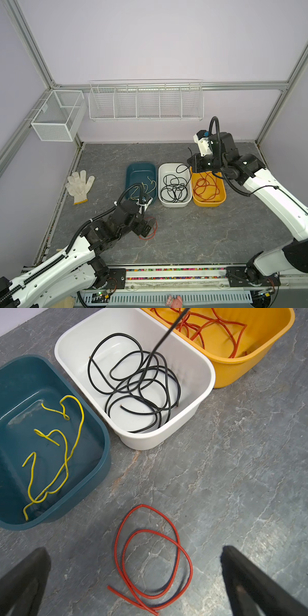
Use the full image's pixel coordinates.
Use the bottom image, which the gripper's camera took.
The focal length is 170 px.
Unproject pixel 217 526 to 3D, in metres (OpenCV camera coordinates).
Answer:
(0.082, 0.079, 0.241)

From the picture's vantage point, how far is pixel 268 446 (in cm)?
28.2

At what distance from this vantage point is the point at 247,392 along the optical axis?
0.316m

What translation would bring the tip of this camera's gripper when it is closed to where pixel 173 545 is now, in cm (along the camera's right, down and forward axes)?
(3.8, 5.1, 13.8)

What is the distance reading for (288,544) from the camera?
23.8 centimetres

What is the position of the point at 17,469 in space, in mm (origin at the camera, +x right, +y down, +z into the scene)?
(-221, 12, 254)

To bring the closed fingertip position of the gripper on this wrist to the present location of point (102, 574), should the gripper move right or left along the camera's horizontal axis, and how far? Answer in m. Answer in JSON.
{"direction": "left", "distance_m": 0.053}

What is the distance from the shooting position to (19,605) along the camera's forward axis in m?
0.074

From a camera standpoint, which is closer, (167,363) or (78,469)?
(78,469)

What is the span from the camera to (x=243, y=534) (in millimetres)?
239

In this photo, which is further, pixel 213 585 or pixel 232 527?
pixel 232 527

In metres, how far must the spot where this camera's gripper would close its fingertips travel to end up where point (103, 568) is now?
0.156

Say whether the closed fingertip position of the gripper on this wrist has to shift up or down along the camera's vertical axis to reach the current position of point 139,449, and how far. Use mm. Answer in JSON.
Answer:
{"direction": "up", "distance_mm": 68}

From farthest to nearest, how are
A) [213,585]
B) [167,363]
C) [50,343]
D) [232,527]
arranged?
[50,343]
[167,363]
[232,527]
[213,585]

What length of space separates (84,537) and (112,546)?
0.136 ft

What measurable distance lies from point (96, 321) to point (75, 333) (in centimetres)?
4.4

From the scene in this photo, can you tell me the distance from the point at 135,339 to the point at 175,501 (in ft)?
0.955

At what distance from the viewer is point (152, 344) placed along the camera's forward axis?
310 millimetres

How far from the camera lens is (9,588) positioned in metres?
0.061

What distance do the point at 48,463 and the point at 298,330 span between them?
20.30 inches

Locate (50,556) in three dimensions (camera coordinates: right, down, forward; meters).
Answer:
(-0.141, 0.120, 0.220)

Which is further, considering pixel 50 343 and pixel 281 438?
pixel 50 343

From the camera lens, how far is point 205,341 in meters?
0.353

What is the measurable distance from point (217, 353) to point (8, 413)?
0.405 m

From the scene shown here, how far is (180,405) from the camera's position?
0.300m

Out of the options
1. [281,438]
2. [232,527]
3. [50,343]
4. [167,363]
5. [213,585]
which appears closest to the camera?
[213,585]

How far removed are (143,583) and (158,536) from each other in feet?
0.180
